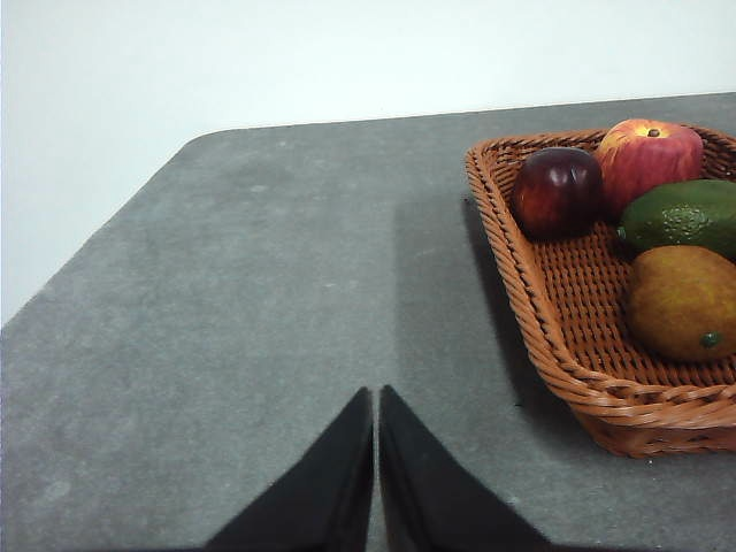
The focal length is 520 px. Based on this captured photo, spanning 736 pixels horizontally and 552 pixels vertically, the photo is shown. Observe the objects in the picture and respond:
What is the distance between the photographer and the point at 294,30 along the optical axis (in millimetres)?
644

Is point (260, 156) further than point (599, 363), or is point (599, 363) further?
point (260, 156)

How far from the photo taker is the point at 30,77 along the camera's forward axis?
0.672 metres

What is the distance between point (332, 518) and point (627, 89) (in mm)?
747

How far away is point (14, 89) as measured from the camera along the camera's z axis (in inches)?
26.70

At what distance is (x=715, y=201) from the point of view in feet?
1.016

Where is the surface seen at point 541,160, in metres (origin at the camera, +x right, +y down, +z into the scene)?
(0.113, -0.080, 0.359)

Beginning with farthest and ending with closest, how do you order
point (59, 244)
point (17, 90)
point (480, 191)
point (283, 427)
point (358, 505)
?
point (59, 244) → point (17, 90) → point (480, 191) → point (283, 427) → point (358, 505)

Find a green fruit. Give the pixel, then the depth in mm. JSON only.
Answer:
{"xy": [684, 214], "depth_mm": 311}

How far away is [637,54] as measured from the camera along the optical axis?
0.659m

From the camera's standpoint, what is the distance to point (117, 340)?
1.118 ft

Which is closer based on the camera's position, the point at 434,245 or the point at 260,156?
the point at 434,245

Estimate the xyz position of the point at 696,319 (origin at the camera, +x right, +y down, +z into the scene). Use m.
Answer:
(0.151, 0.020, 0.248)

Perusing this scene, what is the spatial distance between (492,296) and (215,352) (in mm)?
182

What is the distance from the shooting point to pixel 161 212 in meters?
0.507

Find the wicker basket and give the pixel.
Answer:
(575, 346)

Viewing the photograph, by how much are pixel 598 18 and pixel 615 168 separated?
379 millimetres

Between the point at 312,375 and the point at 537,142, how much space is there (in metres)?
0.260

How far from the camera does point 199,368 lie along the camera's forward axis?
0.312 meters
